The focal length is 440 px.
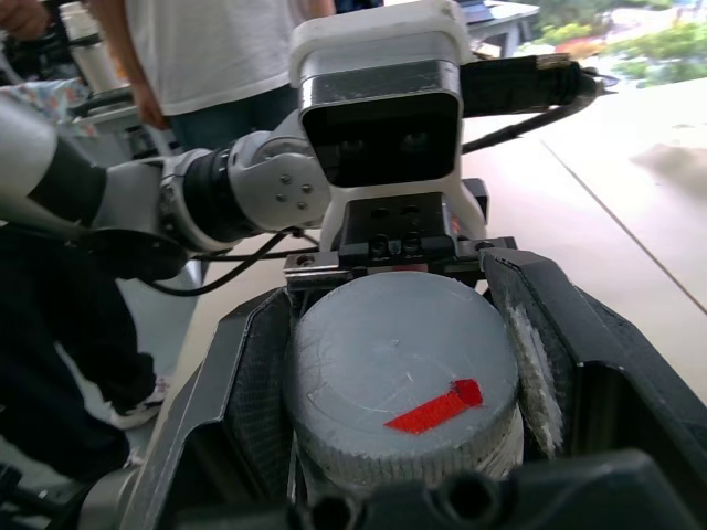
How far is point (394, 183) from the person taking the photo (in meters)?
0.14

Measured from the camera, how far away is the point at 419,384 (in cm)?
7.7

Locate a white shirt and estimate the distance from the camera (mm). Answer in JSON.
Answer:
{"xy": [210, 55], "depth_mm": 928}

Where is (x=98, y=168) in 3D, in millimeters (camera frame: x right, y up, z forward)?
(-160, 61, 274)

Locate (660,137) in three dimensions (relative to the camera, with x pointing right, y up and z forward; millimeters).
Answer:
(363, 149, 507)

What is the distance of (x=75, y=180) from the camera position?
254mm

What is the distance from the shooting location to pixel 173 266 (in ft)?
0.94

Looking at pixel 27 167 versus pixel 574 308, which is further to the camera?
pixel 27 167

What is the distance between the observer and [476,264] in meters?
0.12

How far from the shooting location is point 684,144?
484 millimetres

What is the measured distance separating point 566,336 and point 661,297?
341 mm

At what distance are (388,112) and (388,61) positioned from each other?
0.040 feet

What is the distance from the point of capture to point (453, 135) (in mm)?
116

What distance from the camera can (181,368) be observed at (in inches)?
12.38

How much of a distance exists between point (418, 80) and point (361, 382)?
0.228 feet

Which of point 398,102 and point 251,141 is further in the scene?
point 251,141

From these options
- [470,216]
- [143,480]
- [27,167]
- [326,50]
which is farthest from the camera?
[27,167]

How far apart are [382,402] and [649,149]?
0.56m
